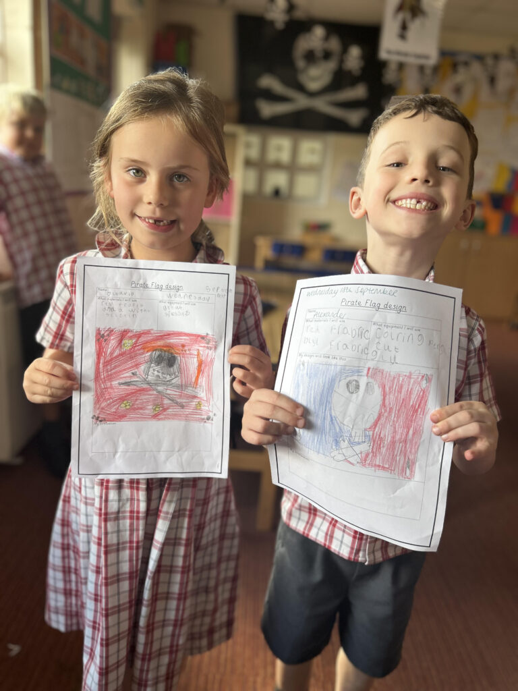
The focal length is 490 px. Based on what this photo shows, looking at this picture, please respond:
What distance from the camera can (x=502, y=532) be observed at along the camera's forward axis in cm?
160

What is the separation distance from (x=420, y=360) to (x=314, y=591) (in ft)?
1.41

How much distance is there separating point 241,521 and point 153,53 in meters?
4.39

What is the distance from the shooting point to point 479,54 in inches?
189

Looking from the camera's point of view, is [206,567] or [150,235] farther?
[206,567]

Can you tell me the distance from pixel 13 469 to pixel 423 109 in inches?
74.1

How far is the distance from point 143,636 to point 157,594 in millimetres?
69

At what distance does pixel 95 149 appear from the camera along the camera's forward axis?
0.73m

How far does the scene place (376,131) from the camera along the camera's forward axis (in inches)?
27.6

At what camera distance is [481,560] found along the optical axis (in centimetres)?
149

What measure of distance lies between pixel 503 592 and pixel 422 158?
124cm

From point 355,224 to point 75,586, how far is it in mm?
4956

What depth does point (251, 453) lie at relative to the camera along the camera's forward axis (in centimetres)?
164

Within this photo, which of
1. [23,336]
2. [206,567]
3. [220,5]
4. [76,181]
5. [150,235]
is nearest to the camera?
[150,235]

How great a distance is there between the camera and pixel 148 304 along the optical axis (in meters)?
0.67

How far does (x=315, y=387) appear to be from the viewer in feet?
2.09

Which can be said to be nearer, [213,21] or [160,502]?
[160,502]

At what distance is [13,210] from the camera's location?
1786mm

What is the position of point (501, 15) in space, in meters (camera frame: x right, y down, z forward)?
(2.12, -2.88, 4.30)

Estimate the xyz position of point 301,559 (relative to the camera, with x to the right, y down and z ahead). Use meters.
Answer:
(0.07, 0.34, 0.79)

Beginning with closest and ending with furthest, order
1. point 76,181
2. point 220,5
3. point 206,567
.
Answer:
1. point 206,567
2. point 76,181
3. point 220,5

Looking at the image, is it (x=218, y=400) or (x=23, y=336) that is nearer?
(x=218, y=400)

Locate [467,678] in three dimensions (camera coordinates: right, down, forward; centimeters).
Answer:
(48, 77, 114)
